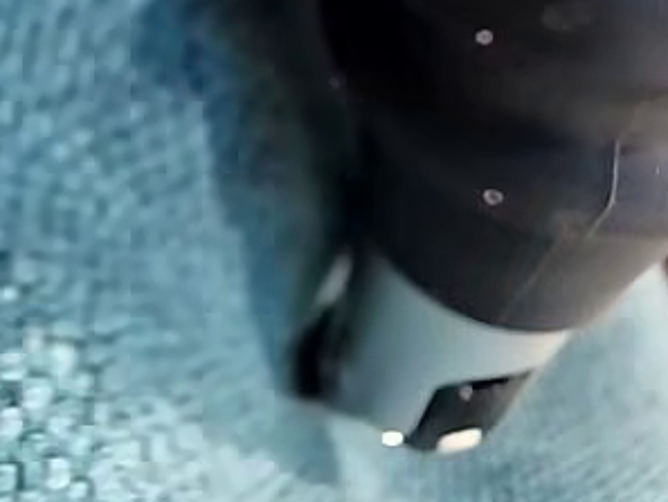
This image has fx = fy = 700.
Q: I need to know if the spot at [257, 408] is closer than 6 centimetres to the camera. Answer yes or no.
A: No
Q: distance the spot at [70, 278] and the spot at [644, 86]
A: Straight line: 6.7 centimetres.
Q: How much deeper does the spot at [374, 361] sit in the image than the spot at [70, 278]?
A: It's 2.7 centimetres farther away.
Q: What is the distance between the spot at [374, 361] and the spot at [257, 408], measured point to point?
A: Approximately 1.9 centimetres.
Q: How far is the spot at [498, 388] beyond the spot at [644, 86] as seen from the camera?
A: About 2.6 centimetres further away.
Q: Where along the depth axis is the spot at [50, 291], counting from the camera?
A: Somewhere near 7.6 centimetres.
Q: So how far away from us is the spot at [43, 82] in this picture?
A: I'd estimate 7.7 centimetres.
